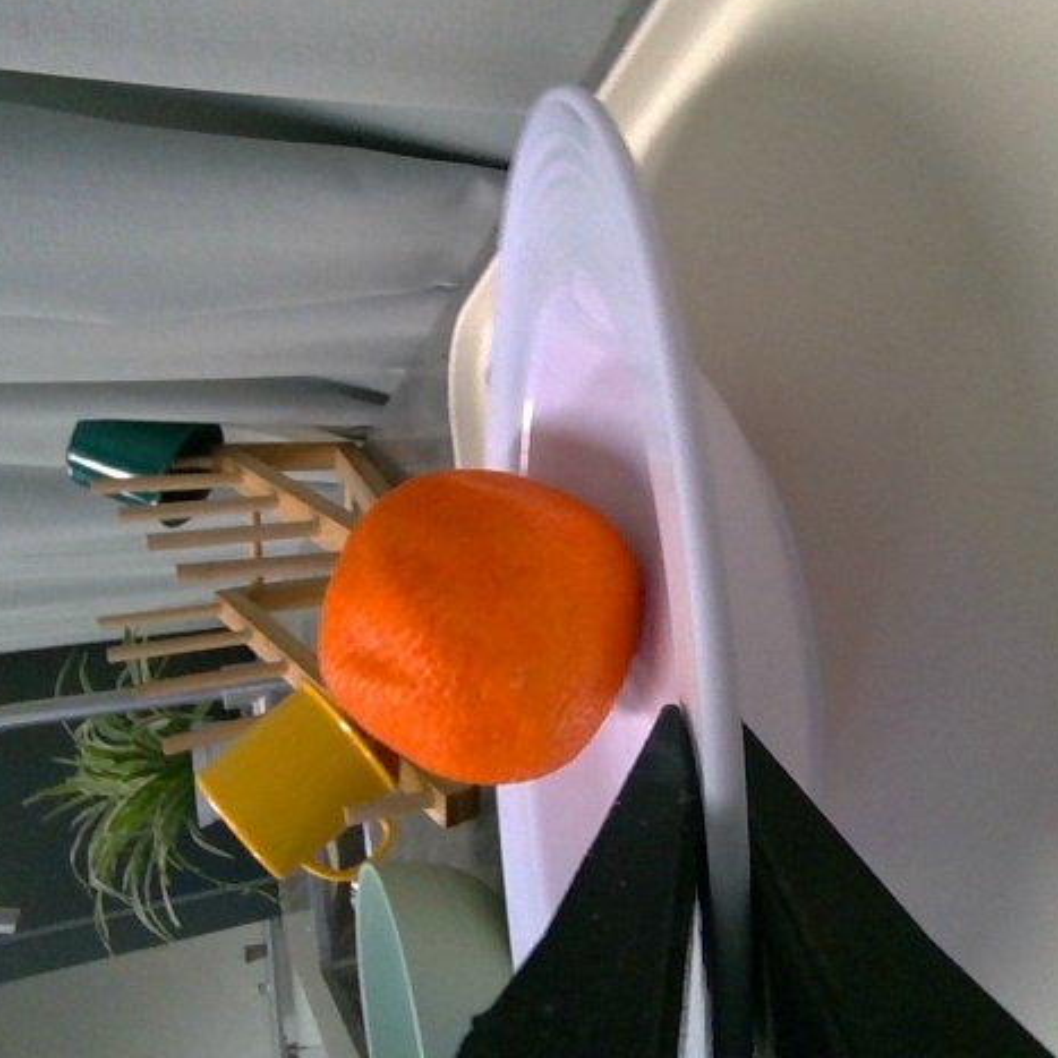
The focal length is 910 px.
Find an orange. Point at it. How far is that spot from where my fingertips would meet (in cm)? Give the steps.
Where the fingertips would meet: at (672, 728), depth ≈ 10.0 cm
Orange: at (481, 606), depth ≈ 14.9 cm
Forward = object depth - fingertip depth = 14.9 - 10.0 = 4.9 cm
Right of the fingertips ≈ -2.8 cm
Down from the fingertips ≈ -0.9 cm
Total distance = √(forward² + right² + down²) = √(4.9² + (-2.8)² + (-0.9)²) = 5.7 cm
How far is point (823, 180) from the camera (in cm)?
15.7
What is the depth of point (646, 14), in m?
0.20
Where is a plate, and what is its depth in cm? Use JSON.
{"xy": [603, 411], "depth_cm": 18.2}
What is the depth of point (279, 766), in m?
0.41
